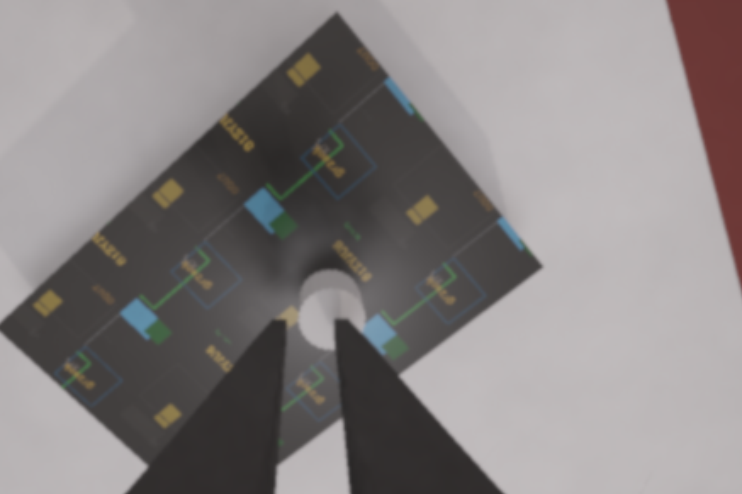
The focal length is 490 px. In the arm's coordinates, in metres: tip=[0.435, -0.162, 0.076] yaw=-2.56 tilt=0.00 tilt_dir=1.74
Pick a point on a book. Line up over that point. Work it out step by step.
Book: pixel (258, 241)
Where the gripper would land: (310, 325)
Gap right in the picture ≈ -0.019 m
Gap up in the picture ≈ 0.024 m
Picture right, in the arm's axes = (cos(yaw), sin(yaw)) = (cos(-2.56), sin(-2.56)) = (-0.836, -0.549)
Picture up, in the arm's axes = (-sin(yaw), cos(yaw)) = (0.549, -0.836)
Move = gap right × picture right + gap up × picture up = -0.019 × (-0.836, -0.549) + 0.024 × (0.549, -0.836) = (0.029, -0.010) m
Goal = tip + move = (0.435, -0.162) + (0.029, -0.010) = (0.464, -0.172) m
Distance to move = √(0.029² + (-0.010)²) = 0.031 m
Lined up already (within 0.02 m)? 0.031 ≥ 0.02, so no
